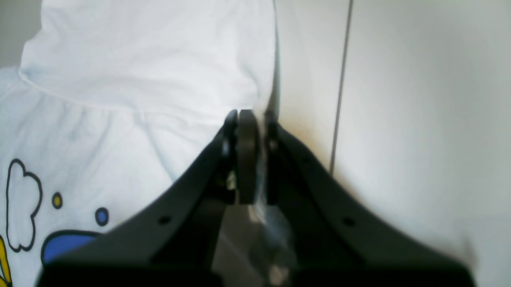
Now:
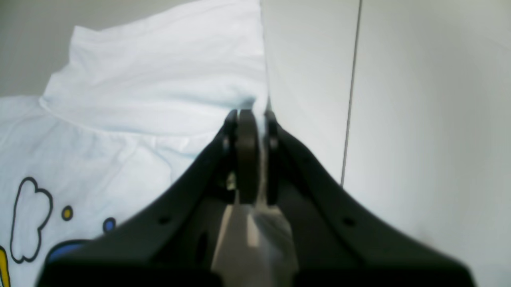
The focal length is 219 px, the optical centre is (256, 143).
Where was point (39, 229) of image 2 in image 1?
[32, 216]
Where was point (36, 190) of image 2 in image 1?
[24, 174]
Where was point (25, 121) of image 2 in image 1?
[7, 97]
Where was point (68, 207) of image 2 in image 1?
[58, 194]
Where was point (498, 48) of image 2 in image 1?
out of view
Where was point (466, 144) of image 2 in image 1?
out of view
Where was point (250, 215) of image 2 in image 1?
hidden
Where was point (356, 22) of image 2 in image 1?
out of view
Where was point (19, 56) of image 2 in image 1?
out of view
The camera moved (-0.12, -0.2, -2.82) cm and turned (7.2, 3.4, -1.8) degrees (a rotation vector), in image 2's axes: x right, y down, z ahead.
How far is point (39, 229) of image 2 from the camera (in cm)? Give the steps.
Same point in image 1: (32, 216)
Lens distortion: small
With the camera's turn undone = (32, 216) rotated by (-7.2, -3.4, 1.8) degrees = (-12, 246)
Shift in x = -12 − 39 = -51 px
Pixels from centre = -12 − 256 = -268 px
Depth = (focal length × move right − pixels from centre × move ahead) ÷ shift = (219 × (-0.12) − (-268) × (-2.82)) ÷ (-51) = (-26.28 − 755.76) ÷ (-51) = -782.04 ÷ (-51) = 15.3 cm
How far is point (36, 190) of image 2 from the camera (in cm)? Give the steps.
Same point in image 1: (24, 174)
Lens distortion: small
With the camera's turn undone = (24, 174) rotated by (-7.2, -3.4, 1.8) degrees = (-13, 198)
Shift in x = -13 − 36 = -49 px
Pixels from centre = -13 − 256 = -269 px
Depth = (focal length × move right − pixels from centre × move ahead) ÷ shift = (219 × (-0.12) − (-269) × (-2.82)) ÷ (-49) = (-26.28 − 758.58) ÷ (-49) = -784.86 ÷ (-49) = 16.0 cm
